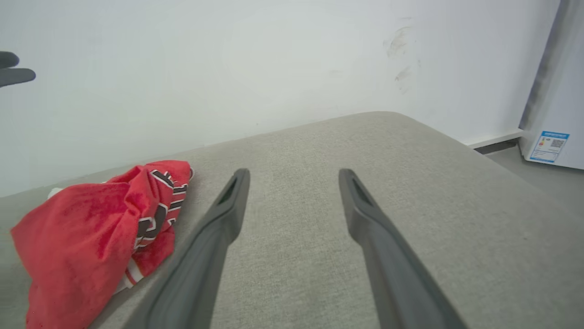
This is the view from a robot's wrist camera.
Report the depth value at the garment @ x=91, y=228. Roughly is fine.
19 cm.

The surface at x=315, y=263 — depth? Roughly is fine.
21 cm.

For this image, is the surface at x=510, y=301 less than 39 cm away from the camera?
Yep.

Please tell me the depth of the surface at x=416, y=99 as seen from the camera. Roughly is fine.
68 cm.

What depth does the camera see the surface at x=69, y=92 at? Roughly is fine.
53 cm.

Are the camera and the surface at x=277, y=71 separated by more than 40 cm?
Yep.

